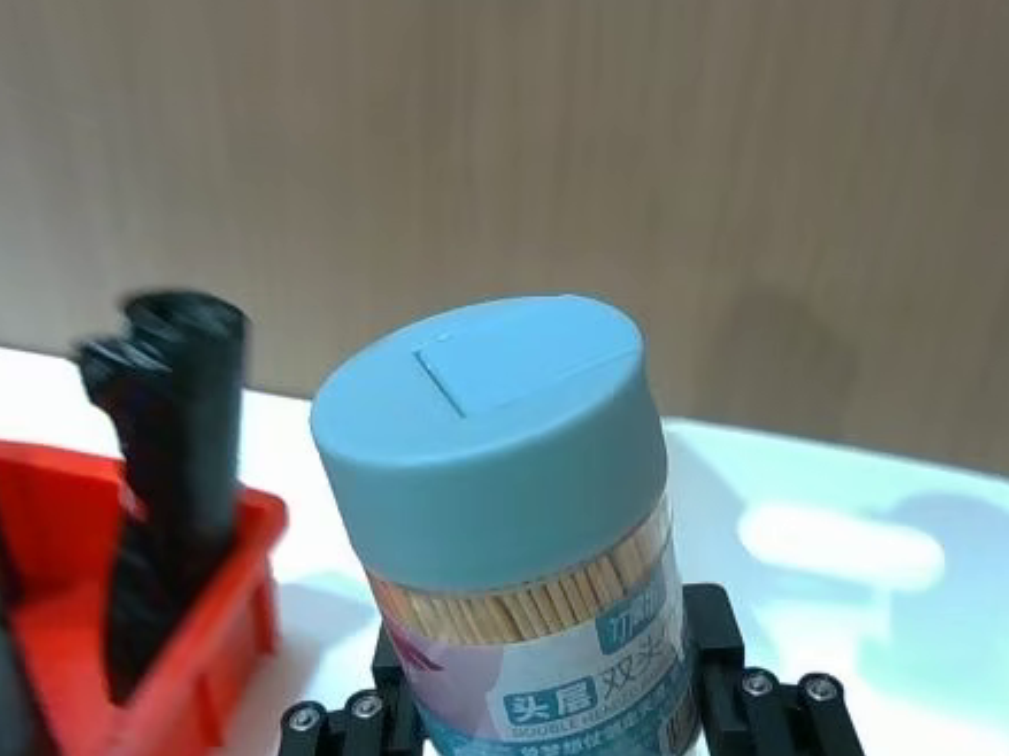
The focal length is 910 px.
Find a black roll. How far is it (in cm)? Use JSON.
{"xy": [168, 378], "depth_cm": 30.9}
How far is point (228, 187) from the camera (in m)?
0.502
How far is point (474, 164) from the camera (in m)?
0.467
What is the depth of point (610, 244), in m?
0.476
